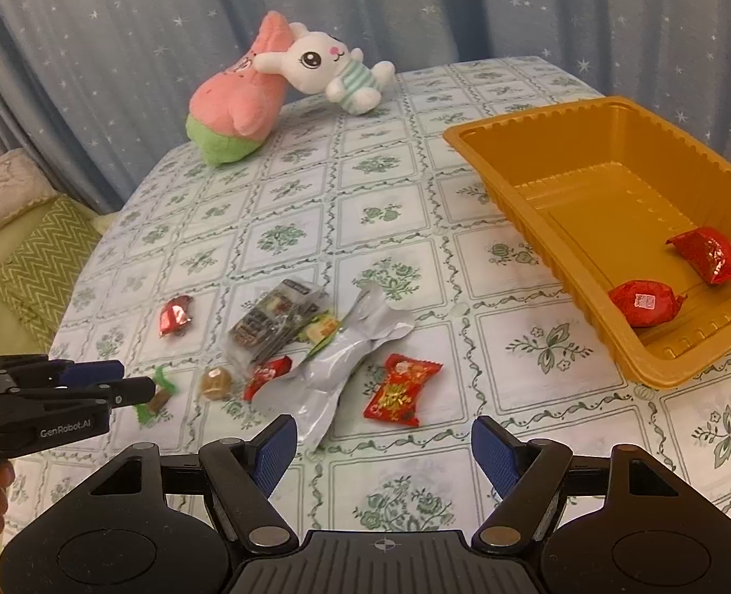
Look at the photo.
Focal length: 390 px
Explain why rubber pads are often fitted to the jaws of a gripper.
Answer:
Rubber pads add friction and cushioning, so the gripper can hold objects without slipping or damaging them.
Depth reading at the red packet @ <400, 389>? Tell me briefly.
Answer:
Somewhere near 219 millimeters.
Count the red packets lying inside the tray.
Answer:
There are two red packets inside the tray.
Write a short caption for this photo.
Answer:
Robot gripper over snacks on a patterned tablecloth
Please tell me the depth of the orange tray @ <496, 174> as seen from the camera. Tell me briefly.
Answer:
The depth is 253 millimeters.
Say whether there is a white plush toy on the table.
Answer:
Yes, a white plush toy is lying near the far end of the table.
